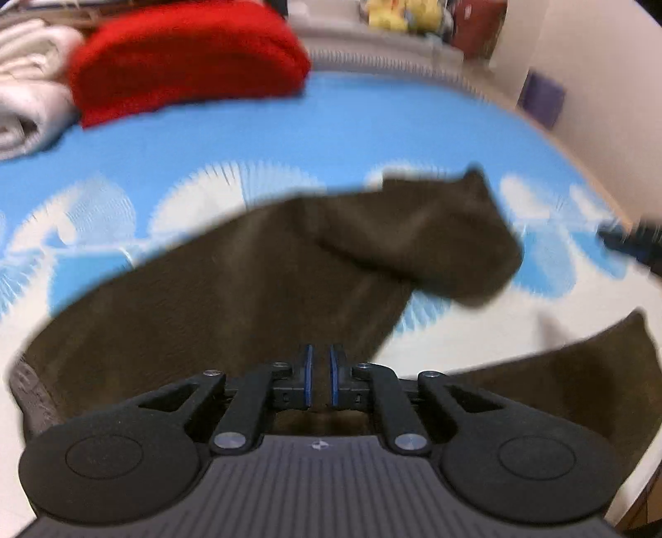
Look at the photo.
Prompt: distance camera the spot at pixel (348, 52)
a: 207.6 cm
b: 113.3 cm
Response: b

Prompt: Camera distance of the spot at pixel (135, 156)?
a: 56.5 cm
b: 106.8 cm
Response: a

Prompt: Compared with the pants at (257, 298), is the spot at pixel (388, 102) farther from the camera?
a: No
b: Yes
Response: b

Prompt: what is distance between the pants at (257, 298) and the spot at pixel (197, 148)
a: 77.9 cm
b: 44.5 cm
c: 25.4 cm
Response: b

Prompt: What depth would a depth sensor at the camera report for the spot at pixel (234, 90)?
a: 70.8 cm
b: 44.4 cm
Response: a

